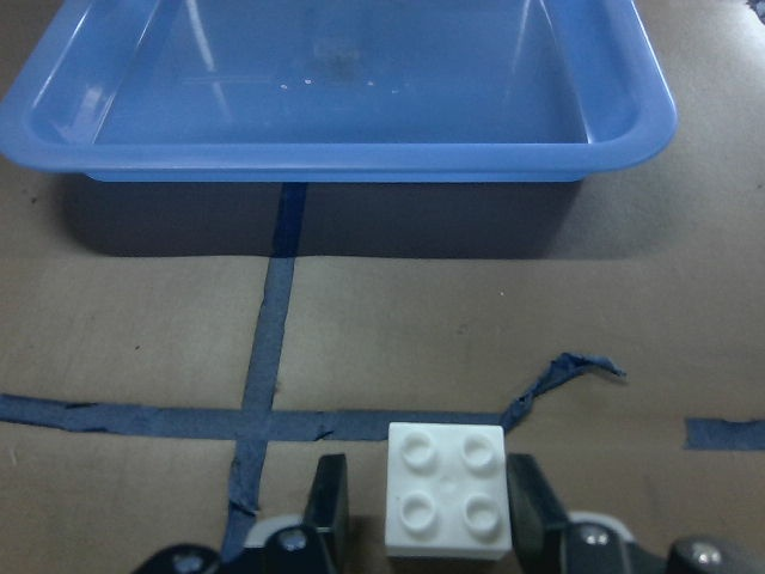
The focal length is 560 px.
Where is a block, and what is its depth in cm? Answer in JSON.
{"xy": [447, 511], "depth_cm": 14.3}
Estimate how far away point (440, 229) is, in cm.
21.9
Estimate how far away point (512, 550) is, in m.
0.153
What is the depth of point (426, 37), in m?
0.290
